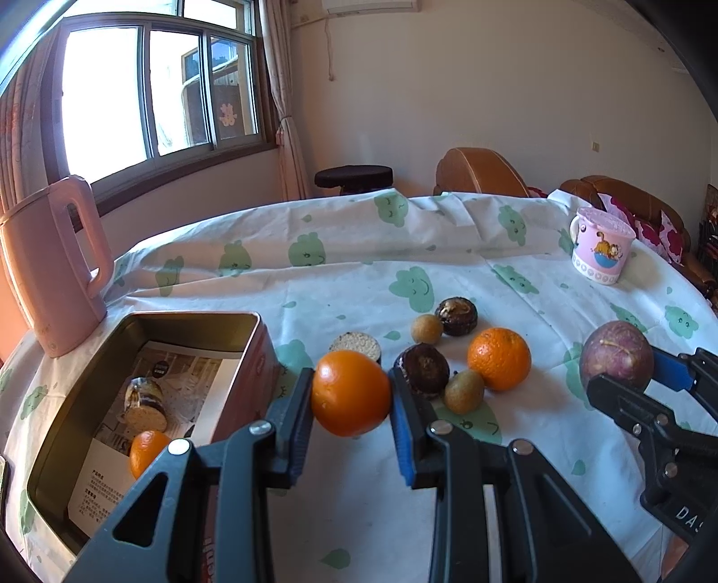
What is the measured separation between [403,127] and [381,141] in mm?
239

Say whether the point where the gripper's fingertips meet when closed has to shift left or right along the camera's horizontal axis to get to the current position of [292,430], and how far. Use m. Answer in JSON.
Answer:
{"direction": "left", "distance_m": 0.018}

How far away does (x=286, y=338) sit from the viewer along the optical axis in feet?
0.733

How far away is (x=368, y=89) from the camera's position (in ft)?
5.855

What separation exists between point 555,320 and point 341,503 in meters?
0.239

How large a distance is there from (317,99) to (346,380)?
260.0cm

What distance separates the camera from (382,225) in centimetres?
32.8

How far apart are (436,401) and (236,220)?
318 millimetres

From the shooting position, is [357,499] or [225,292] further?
[225,292]

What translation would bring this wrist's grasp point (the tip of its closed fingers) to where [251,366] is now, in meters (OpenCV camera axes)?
(-0.058, 0.001, 0.021)

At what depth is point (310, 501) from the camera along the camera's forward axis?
11.9 cm

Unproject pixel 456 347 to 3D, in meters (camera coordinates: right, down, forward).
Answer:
(0.083, 0.032, 0.205)

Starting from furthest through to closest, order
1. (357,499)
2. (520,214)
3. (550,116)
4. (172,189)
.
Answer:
(550,116) > (172,189) > (520,214) > (357,499)

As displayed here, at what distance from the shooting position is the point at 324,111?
1956mm

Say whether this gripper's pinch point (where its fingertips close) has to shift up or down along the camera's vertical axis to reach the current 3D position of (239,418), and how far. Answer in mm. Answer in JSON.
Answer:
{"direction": "down", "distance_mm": 25}

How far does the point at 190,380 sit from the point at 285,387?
0.082 metres

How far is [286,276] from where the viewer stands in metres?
0.294

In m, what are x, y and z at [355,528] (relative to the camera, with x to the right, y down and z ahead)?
(0.002, 0.111, 0.105)

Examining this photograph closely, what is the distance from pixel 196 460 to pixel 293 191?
91.80 inches

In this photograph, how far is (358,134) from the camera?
2.044 meters

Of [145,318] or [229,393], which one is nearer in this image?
[229,393]

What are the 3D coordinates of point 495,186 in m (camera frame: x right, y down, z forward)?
(0.643, -0.537, 1.020)

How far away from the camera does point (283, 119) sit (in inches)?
70.19

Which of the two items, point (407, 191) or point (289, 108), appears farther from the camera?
point (407, 191)

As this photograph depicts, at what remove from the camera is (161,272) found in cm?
29.8

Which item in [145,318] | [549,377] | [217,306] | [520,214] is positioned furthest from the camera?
[520,214]

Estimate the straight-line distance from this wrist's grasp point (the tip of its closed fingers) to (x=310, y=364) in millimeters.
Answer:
75
